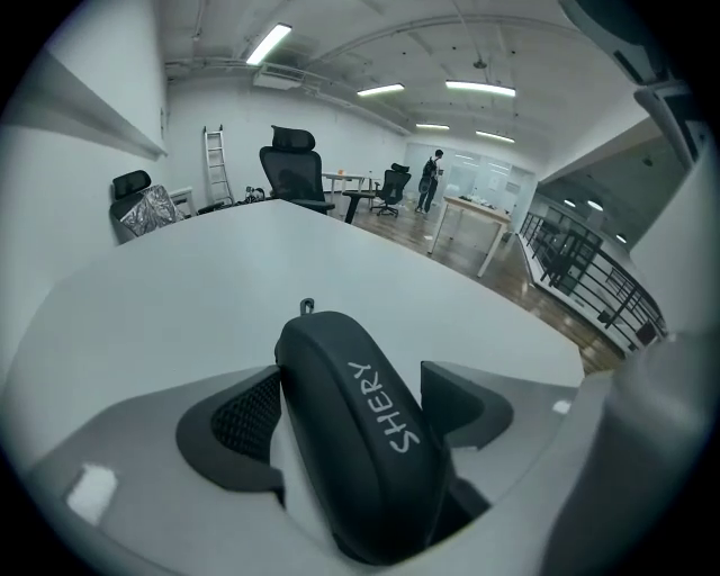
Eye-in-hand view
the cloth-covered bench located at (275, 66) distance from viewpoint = Not visible
camera depth of the white bench located at (226, 282) = 0.2 m
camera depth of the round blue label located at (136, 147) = No round blue label in view
the point at (363, 215) z-depth = 3.5 m
the point at (394, 197)–the point at (426, 307) distance = 3.6 m
